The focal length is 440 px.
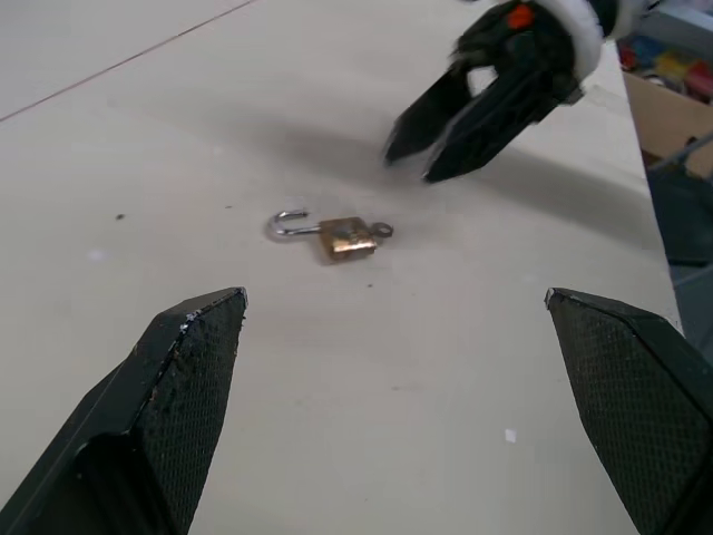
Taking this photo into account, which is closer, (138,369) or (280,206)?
(138,369)

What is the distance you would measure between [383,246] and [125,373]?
161mm

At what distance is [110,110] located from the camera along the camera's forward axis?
0.790ft

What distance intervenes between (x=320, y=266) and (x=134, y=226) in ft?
0.272

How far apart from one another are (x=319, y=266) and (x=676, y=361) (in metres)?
0.149

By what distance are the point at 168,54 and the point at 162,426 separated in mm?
299

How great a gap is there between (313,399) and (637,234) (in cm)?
24.6

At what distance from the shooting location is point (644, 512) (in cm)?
6.7

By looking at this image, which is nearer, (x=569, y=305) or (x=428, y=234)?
(x=569, y=305)

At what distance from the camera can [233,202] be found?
0.214m

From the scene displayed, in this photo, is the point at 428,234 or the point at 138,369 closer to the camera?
the point at 138,369

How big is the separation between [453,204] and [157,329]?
202mm

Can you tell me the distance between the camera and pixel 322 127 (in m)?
0.267

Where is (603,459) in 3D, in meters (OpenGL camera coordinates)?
(0.045, -0.035, -0.079)

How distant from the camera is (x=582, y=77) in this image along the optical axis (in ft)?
0.639

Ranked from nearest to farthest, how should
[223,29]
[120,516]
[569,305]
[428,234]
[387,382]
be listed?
[120,516] → [569,305] → [387,382] → [428,234] → [223,29]

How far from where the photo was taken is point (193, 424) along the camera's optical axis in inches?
2.78

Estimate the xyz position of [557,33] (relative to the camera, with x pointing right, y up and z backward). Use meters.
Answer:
(0.087, 0.102, -0.187)

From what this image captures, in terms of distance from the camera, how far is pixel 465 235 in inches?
9.17

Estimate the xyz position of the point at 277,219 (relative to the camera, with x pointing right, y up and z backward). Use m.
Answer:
(-0.038, 0.024, -0.212)

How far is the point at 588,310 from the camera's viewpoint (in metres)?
0.086

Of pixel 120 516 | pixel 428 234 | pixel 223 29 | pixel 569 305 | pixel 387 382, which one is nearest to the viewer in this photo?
pixel 120 516

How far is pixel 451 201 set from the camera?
25.0cm
